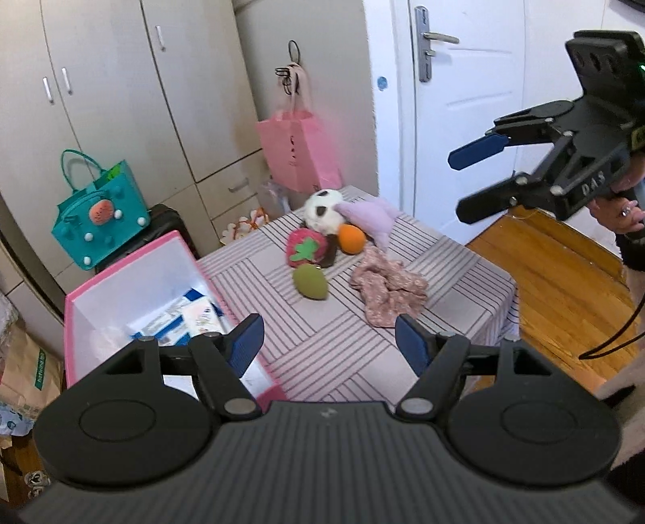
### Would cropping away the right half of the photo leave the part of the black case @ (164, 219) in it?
yes

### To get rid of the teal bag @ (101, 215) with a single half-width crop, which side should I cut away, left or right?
left

